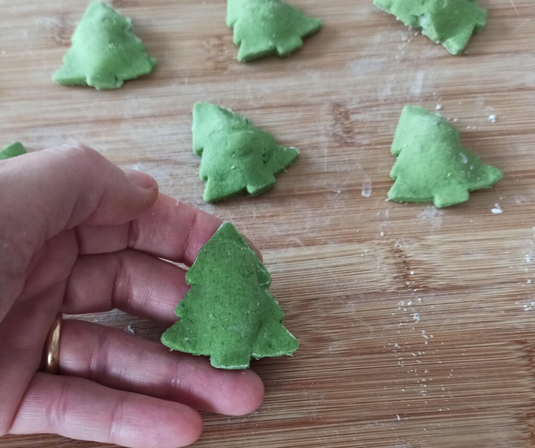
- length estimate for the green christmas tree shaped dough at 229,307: 4.7 cm
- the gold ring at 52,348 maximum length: 2.0 cm
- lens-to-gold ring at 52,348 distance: 25.8 cm
